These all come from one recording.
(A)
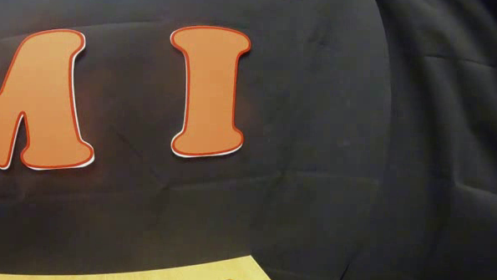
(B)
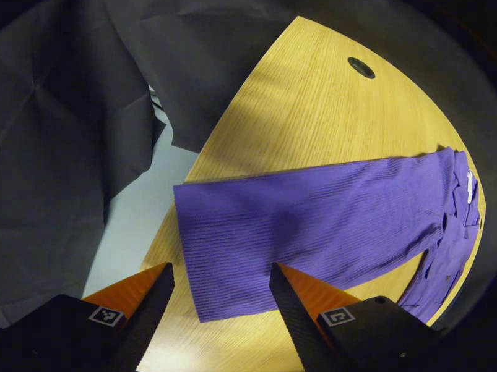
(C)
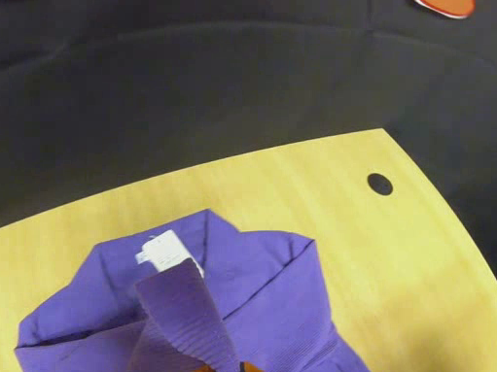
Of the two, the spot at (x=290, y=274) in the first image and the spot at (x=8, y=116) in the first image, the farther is the spot at (x=290, y=274) in the first image.
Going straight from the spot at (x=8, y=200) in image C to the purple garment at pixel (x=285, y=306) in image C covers 44.6 cm.
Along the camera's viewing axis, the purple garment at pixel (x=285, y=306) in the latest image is 39.1 cm out.
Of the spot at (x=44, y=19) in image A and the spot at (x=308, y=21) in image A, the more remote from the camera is the spot at (x=308, y=21) in image A.
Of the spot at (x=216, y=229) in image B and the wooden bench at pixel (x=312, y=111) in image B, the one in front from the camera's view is the spot at (x=216, y=229) in image B.
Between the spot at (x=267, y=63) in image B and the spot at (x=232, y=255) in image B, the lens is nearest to the spot at (x=232, y=255) in image B.
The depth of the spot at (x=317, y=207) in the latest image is 53.5 cm.
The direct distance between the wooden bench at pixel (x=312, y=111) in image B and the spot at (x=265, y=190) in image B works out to 12.2 cm.
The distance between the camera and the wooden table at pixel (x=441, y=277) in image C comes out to 47.1 cm.
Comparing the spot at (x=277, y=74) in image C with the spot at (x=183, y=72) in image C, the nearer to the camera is the spot at (x=183, y=72) in image C.
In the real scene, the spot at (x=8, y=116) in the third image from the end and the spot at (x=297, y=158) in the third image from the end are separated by 64.2 cm, point to point.
